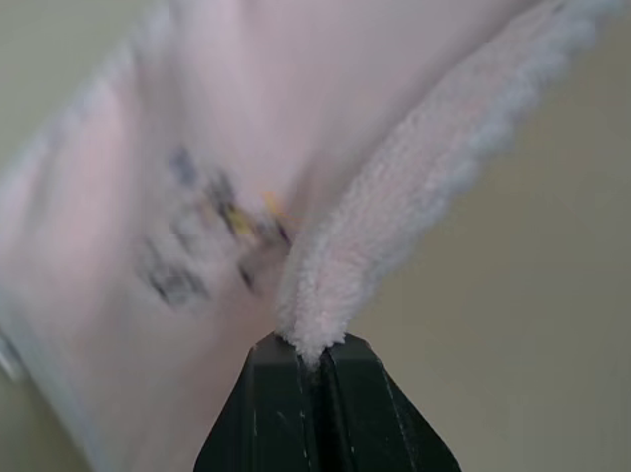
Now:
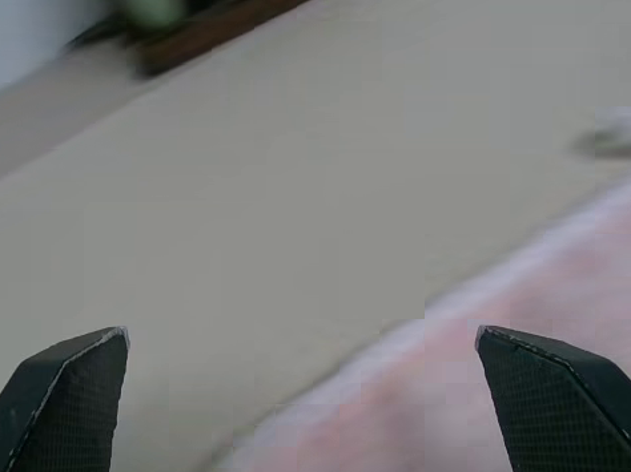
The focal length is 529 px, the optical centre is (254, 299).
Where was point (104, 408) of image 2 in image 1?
on the gripper
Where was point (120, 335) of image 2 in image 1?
on the gripper
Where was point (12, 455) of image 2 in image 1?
on the gripper
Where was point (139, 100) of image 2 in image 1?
out of view
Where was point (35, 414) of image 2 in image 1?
on the gripper
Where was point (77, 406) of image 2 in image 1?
on the gripper
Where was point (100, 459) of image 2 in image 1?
on the gripper
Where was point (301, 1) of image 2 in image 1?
out of view
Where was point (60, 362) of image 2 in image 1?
on the gripper
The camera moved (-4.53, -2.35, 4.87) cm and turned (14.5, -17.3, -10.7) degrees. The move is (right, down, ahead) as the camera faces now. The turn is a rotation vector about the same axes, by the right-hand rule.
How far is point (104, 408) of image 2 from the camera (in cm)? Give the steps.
In image 1: it moves with the camera, so can't triangulate
Estimated depth ≈ 8.8 cm
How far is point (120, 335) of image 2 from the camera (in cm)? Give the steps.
In image 1: it moves with the camera, so can't triangulate
Estimated depth ≈ 9.8 cm
